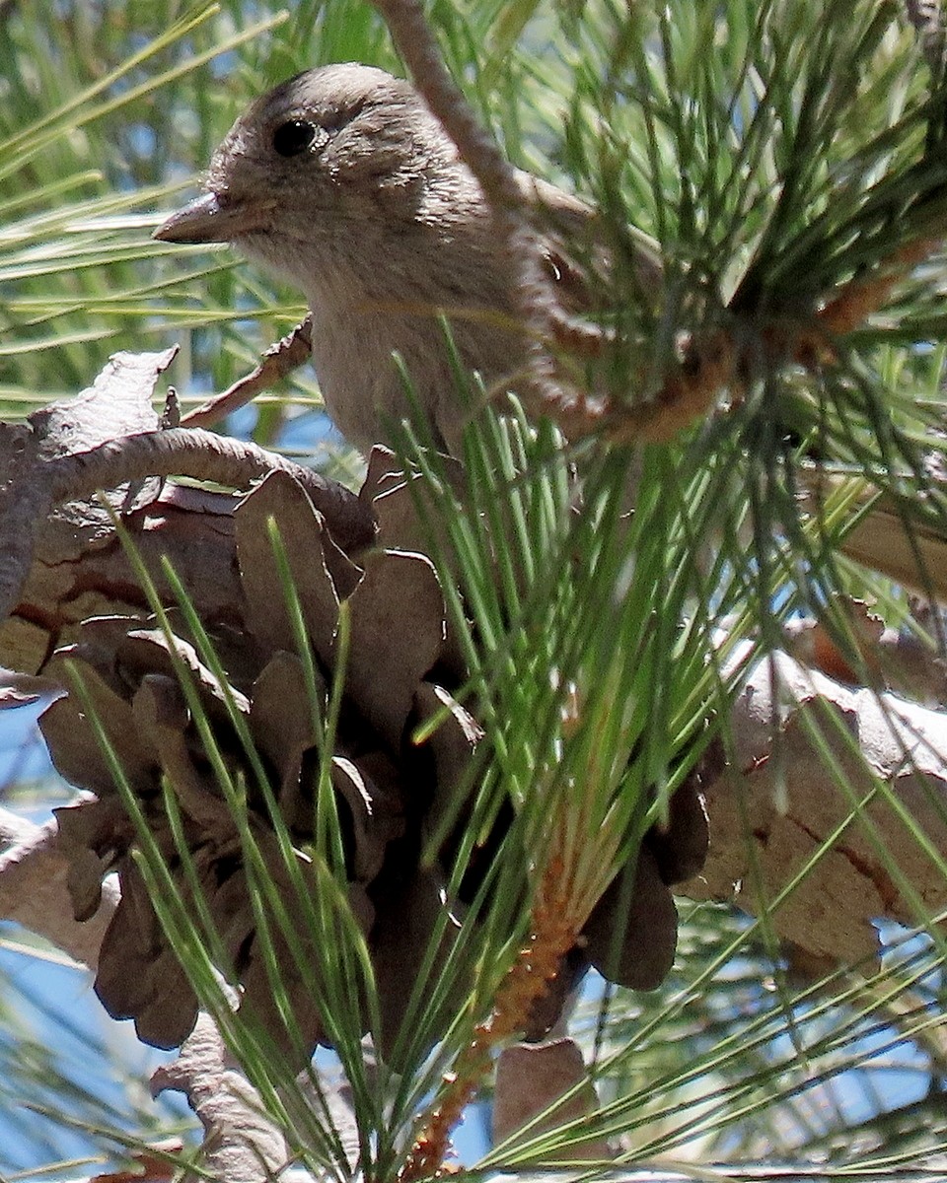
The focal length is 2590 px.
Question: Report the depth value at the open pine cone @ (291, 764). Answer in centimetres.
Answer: That's 27.0 cm.

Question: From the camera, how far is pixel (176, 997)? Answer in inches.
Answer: It's about 10.8 in away.

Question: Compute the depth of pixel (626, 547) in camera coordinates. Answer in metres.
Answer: Approximately 0.238 m.

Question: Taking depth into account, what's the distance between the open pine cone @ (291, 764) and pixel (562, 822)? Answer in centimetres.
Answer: Around 3.3 cm.

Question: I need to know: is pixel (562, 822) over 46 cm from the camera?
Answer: No

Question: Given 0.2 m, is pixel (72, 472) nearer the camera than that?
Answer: No

